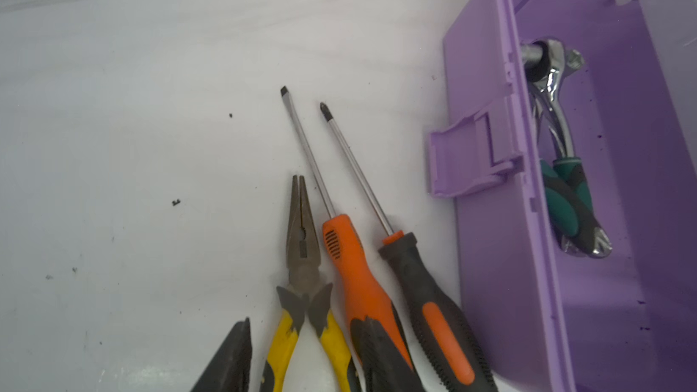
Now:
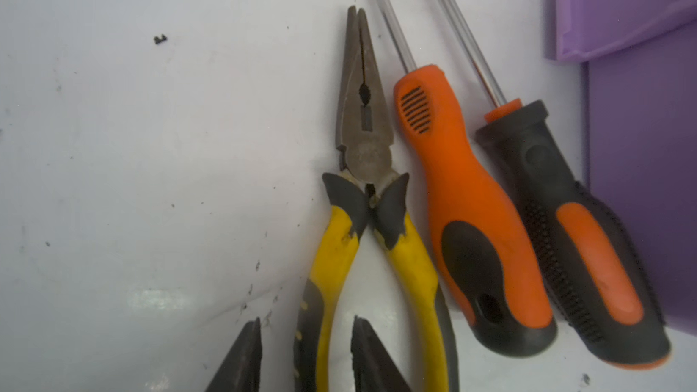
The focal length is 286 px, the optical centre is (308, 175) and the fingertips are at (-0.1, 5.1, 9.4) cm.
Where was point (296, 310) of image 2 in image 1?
[258, 384]
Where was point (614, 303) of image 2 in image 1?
[457, 369]
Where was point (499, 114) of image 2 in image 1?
[389, 240]
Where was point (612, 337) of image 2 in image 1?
out of view
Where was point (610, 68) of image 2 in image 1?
[469, 202]
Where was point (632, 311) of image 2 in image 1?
[468, 374]
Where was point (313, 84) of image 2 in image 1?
[271, 224]
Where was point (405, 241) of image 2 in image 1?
[327, 332]
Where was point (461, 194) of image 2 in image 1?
[360, 299]
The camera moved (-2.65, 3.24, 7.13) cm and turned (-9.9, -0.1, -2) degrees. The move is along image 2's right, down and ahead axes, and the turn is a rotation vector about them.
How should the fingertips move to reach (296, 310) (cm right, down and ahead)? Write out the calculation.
In image 1: (258, 384)
Lens distortion: small
Without the rotation = (258, 384) rotated by (9.9, 0.1, 2) degrees = (258, 314)
Parallax in x = 258 - 296 = -38 px
Pixels from centre = 258 - 308 = -50 px
Depth = (focal length * move right - pixels from centre * move ahead) / parallax = (286 * (-2.65) - (-50) * 7.13) / (-38) = (-757.9 - (-356.5)) / (-38) = -401.4 / (-38) = 10.6 cm
Right of the camera ~ -0.4 cm
Down from the camera ~ 4.7 cm
Offset = (right, down, depth) - fingertips = (-0.4, 4.7, 10.6) - (-0.1, 5.1, 9.4) = (-0.3, -0.4, 1.2) cm
Between the fingers? maybe
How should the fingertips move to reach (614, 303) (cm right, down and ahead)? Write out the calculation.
In image 1: (457, 369)
Lens distortion: small
Without the rotation = (457, 369) rotated by (9.9, 0.1, 2) degrees = (438, 308)
Parallax in x = 438 - 614 = -176 px
Pixels from centre = 438 - 308 = 130 px
Depth = (focal length * move right - pixels from centre * move ahead) / parallax = (286 * (-2.65) - 130 * 7.13) / (-176) = (-757.9 - 926.9) / (-176) = -1684.8 / (-176) = 9.6 cm
Right of the camera ~ 10.4 cm
Down from the camera ~ 4.0 cm
Offset = (right, down, depth) - fingertips = (10.4, 4.0, 9.6) - (-0.1, 5.1, 9.4) = (10.5, -1.1, 0.2) cm
Between the fingers? no
